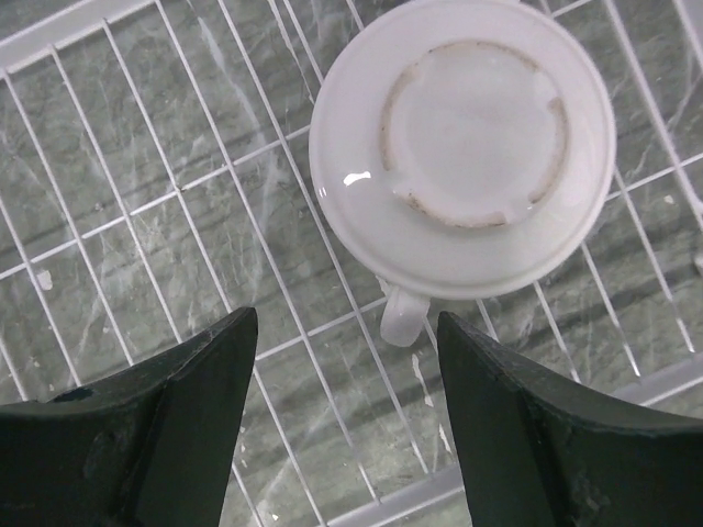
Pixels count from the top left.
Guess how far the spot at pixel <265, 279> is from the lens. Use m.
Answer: 0.239
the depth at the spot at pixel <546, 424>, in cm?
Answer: 6.6
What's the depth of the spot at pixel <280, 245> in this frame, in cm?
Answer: 23.9
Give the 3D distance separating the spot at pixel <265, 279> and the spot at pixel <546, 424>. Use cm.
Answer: 19.0
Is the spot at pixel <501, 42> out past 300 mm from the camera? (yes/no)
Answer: no
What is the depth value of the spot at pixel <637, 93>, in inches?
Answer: 9.1
